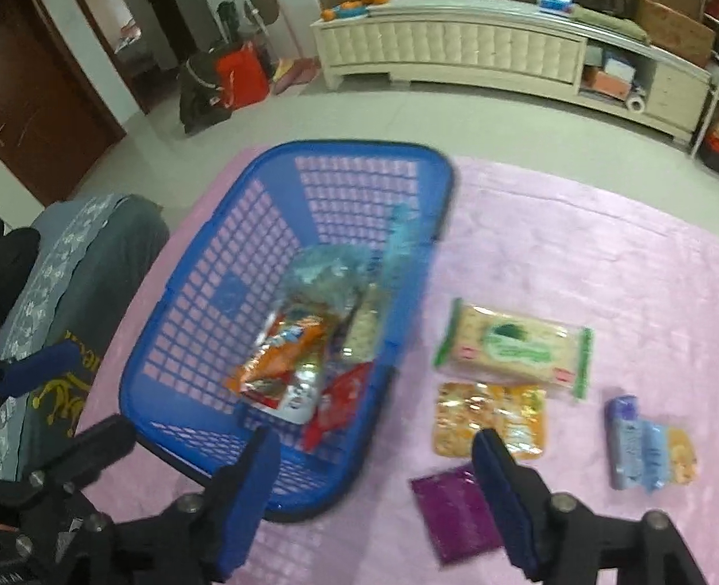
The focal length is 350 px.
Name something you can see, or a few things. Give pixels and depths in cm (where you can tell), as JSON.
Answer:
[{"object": "blue basket", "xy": [434, 178], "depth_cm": 23.8}, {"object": "purple sachet", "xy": [457, 514], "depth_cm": 21.0}, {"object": "green-trimmed cracker pack", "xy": [515, 347], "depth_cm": 26.0}, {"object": "yellow-orange pouch", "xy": [489, 419]}, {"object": "pink tablecloth", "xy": [661, 273], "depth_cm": 27.6}, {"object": "cookie", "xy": [649, 448], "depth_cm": 18.3}]

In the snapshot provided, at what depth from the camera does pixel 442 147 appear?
3.533ft

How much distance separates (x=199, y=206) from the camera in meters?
0.477

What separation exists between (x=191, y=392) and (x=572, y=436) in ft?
1.005

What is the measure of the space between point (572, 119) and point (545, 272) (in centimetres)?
122.0

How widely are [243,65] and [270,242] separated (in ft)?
5.370

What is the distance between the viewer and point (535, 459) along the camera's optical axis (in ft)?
0.728

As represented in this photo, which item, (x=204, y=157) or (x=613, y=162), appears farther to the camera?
(x=204, y=157)

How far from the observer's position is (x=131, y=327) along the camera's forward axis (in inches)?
15.01

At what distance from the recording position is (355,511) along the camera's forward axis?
0.753ft

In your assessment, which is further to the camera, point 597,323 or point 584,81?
point 584,81

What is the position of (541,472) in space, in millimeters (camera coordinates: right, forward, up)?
(139, 215, -133)

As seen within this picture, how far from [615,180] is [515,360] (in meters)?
1.049

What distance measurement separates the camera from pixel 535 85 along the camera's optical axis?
3.645 ft

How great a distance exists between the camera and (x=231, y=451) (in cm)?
20.7

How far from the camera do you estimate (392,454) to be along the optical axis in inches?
9.78

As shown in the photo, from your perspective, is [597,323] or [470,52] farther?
[470,52]

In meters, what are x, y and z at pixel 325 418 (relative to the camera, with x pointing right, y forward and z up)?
(-0.027, 0.255, -0.095)
